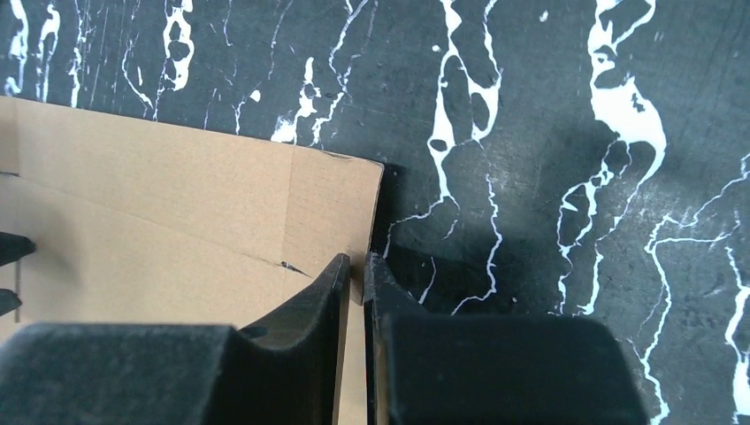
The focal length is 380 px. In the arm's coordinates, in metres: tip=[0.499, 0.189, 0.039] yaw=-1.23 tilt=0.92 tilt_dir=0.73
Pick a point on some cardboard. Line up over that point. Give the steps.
Cardboard: at (167, 212)
Going straight down, the gripper lands at: (376, 255)
Offset right in the picture ≈ -0.133 m
Offset up in the picture ≈ 0.017 m
Picture right, in the arm's axes = (cos(yaw), sin(yaw)) = (cos(-1.23), sin(-1.23)) = (0.334, -0.942)
Picture up, in the arm's axes = (-sin(yaw), cos(yaw)) = (0.942, 0.334)
Move = offset right × picture right + offset up × picture up = -0.133 × (0.334, -0.942) + 0.017 × (0.942, 0.334) = (-0.028, 0.131) m
Target = tip + move = (0.499, 0.189) + (-0.028, 0.131) = (0.471, 0.320) m
Length of the move = √((-0.028)² + 0.131²) = 0.134 m
Lined up before moving (within 0.02 m)? 0.134 ≥ 0.02, so no
